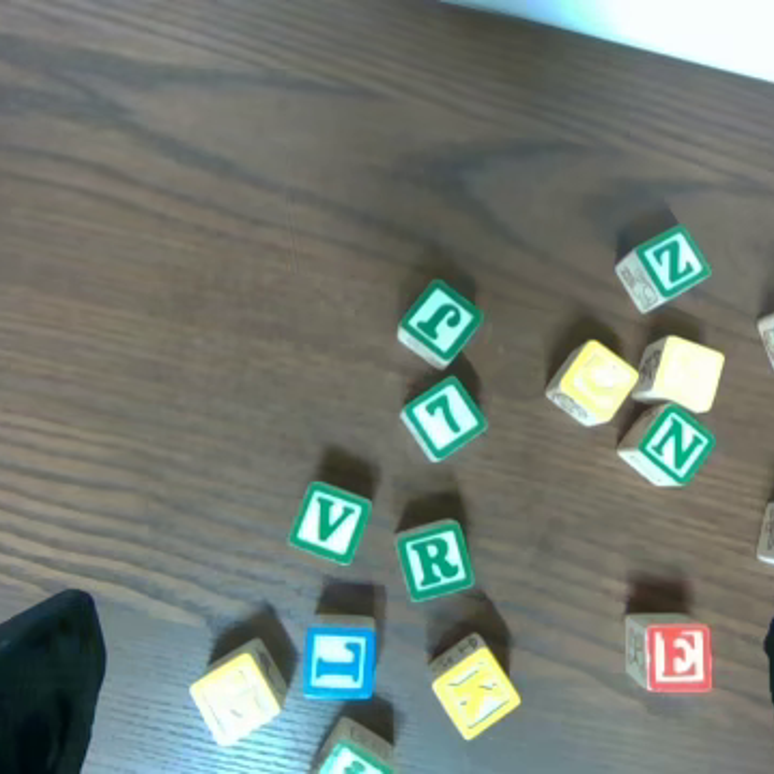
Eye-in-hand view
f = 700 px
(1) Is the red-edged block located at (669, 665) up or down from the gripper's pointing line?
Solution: Go down.
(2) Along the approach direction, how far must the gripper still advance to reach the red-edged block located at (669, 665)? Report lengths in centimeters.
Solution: 16.1 cm.
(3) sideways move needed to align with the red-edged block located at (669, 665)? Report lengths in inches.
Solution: Close to 4.4 in right.
